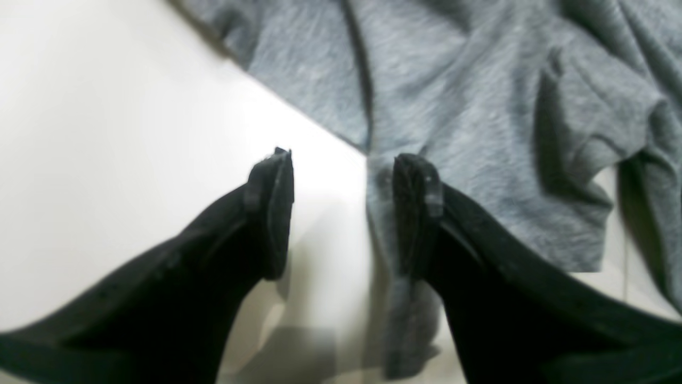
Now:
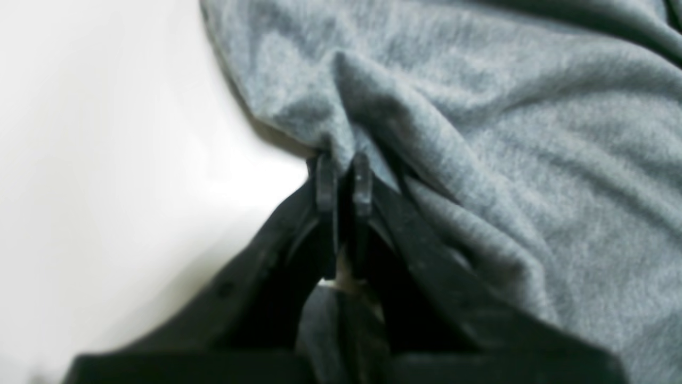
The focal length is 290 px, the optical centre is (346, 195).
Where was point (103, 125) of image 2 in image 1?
[175, 25]
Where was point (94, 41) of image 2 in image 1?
out of view
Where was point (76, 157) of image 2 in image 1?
[162, 51]
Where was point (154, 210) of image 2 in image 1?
[222, 86]
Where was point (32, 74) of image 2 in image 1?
out of view
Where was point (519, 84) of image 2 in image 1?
out of view
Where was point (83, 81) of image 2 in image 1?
out of view
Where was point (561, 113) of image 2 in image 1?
out of view
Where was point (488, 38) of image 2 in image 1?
out of view
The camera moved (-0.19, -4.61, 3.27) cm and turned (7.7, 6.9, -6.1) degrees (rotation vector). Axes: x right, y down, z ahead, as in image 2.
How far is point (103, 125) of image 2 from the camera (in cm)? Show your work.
Match in image 1: (175, 25)
Lens distortion: small
Without the rotation = (175, 25) rotated by (-7.7, -6.9, 6.1) degrees = (157, 45)
Shift in y = 45 - 125 = -80 px
Pixels from centre = 45 - 195 = -150 px
Depth = (focal length · move down - pixels from centre · move ahead) / shift = (290 · (-4.61) - (-150) · 3.27) / (-80) = (-1336.9 - (-490.5)) / (-80) = -846.4 / (-80) = 10.6 cm
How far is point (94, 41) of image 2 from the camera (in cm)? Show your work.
Match in image 1: out of view, so can't triangulate
Depth ≈ 10.4 cm
